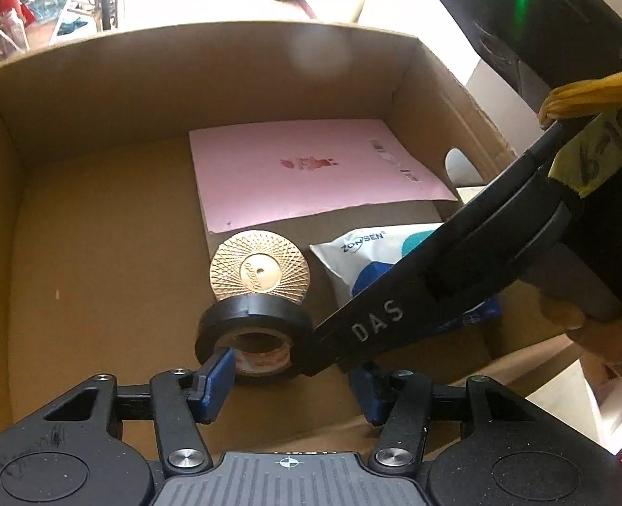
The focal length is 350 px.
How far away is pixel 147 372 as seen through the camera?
0.19 metres

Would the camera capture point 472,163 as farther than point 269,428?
Yes

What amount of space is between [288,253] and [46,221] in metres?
0.20

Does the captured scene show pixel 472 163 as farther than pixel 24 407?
Yes

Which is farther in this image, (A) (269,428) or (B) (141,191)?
(B) (141,191)

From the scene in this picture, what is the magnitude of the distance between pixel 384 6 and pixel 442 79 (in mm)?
1282

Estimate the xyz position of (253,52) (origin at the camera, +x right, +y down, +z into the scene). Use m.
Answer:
(-0.040, -0.147, 0.223)

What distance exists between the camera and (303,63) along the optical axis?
24.5cm

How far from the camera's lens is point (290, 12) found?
167.9cm

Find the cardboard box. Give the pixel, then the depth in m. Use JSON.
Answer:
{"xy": [196, 64], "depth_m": 0.218}

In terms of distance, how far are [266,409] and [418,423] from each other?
0.468ft

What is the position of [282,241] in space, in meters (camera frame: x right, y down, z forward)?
(-0.016, -0.007, 0.203)

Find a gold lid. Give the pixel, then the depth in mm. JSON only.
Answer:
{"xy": [259, 268], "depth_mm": 192}

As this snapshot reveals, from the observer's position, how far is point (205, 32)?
0.20 m

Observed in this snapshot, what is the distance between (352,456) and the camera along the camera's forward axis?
63mm

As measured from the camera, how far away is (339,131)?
30.2 centimetres

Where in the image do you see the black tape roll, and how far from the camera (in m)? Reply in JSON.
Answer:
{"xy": [253, 315], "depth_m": 0.144}

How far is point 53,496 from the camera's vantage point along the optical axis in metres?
0.04

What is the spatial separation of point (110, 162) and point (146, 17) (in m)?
1.80

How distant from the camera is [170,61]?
0.21 meters
